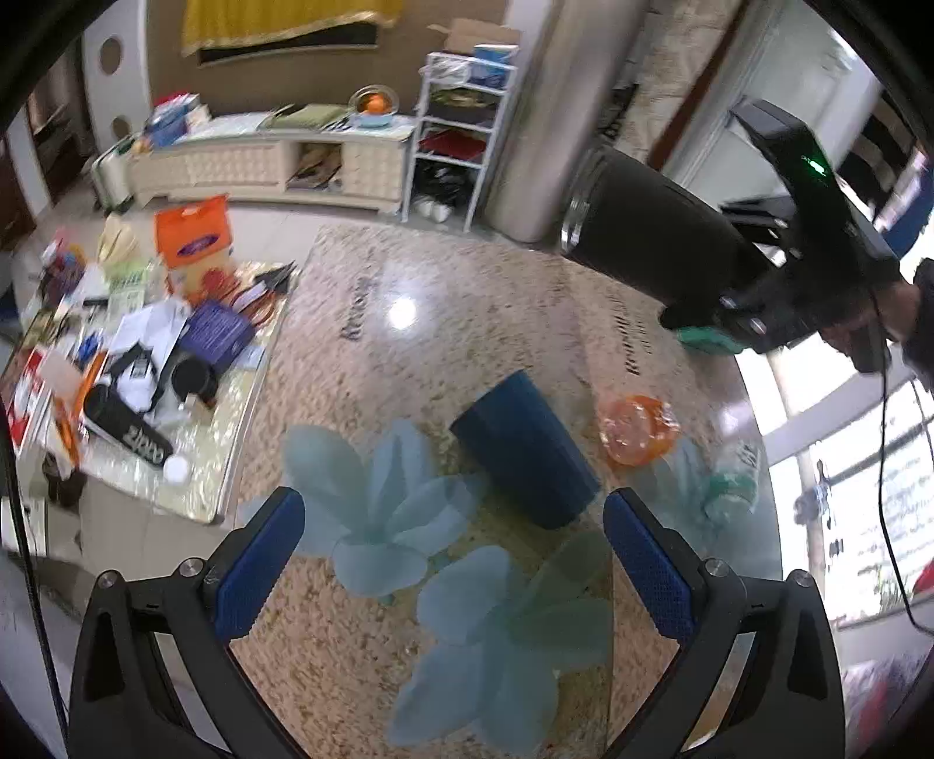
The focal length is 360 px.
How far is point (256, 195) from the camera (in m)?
1.436
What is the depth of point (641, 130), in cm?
98.9
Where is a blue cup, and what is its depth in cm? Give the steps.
Pixel: (511, 431)
Edge pixels: (496, 484), (563, 427)
Apparent size = sqrt((563 - 496)^2 + (484 - 427)^2) = 88 px
Real size: about 6.8 cm
Depth = focal length * real size / apparent size = 360 * 6.8 / 88 = 27.8 cm
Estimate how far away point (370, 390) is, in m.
0.322
